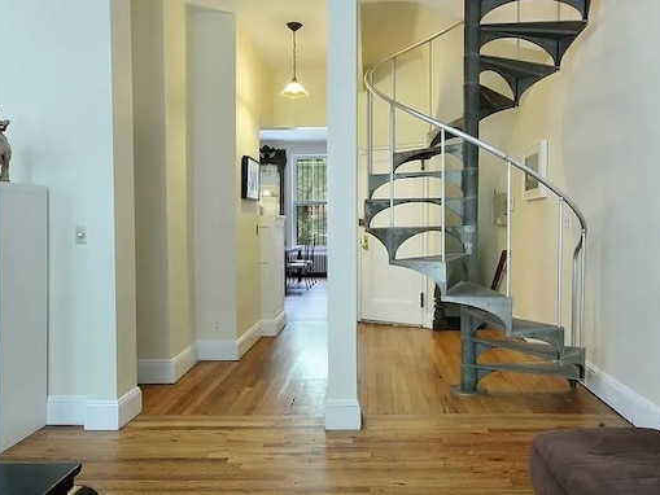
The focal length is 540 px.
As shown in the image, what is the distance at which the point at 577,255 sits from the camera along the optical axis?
140 inches

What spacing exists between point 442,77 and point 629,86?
284 centimetres

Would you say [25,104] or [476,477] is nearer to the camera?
[476,477]

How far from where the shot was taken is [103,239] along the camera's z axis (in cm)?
305

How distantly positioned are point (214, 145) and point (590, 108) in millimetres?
2857

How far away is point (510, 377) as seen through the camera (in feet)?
13.2

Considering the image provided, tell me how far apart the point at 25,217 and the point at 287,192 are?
352 inches

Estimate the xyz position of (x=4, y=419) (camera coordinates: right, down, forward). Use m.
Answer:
(-1.64, 0.87, 2.79)

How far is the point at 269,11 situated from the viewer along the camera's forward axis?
14.7 feet

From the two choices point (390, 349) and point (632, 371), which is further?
point (390, 349)

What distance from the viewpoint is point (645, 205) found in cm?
291

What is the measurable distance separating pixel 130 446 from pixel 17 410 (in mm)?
634

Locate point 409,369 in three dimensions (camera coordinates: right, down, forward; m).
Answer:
(0.62, 0.97, 4.26)

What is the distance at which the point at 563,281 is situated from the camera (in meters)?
4.05

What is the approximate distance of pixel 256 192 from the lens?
5.20 m

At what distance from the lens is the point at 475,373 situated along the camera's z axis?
364cm

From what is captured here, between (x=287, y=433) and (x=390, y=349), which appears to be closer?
(x=287, y=433)

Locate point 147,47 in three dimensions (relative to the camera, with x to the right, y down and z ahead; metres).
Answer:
(-1.29, -1.41, 3.87)

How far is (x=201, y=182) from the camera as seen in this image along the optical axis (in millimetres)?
4526

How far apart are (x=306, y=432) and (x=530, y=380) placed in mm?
1876

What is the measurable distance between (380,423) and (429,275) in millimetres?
941

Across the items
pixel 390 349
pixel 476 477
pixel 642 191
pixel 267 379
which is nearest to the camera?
pixel 476 477

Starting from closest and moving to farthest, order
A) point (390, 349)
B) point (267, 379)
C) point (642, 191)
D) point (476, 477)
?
point (476, 477), point (642, 191), point (267, 379), point (390, 349)
